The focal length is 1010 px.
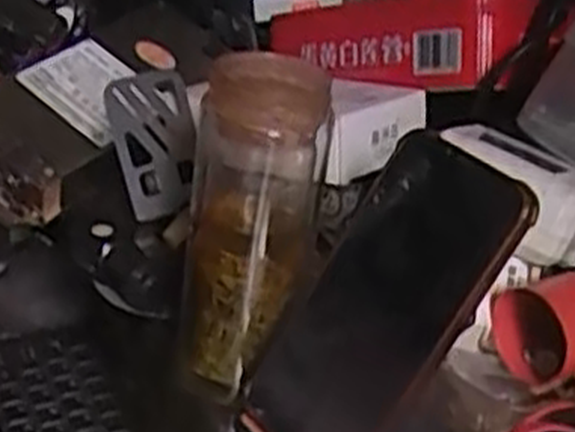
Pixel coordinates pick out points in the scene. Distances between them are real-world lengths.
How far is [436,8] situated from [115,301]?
0.889 ft

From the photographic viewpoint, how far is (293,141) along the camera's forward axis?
1.572 ft

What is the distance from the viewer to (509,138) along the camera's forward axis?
549mm

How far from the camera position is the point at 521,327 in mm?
490

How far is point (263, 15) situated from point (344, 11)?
80 mm

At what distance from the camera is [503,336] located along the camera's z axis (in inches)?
19.78

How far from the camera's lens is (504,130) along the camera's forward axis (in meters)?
0.566

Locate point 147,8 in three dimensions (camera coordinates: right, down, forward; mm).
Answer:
(-112, -166, 804)

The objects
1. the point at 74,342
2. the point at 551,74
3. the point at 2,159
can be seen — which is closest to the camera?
the point at 551,74

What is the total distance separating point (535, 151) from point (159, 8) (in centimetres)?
36.7

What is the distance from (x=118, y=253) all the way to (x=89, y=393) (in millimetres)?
132

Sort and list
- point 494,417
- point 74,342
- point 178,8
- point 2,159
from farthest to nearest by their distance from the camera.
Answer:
point 178,8
point 74,342
point 2,159
point 494,417

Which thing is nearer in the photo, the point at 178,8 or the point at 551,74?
the point at 551,74

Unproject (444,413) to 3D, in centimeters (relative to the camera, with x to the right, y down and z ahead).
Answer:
(7.8, 9.8, 51.0)

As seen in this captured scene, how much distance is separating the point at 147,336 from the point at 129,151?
0.357 ft

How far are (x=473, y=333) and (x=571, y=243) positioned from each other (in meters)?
0.067

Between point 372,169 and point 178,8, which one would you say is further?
point 178,8

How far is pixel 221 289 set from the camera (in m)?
0.515

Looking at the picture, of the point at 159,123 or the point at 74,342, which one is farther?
the point at 74,342

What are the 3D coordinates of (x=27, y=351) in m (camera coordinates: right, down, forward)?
(-0.190, 0.099, 0.734)

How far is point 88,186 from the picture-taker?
746mm

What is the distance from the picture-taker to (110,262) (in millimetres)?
604

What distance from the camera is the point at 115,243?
0.628 metres
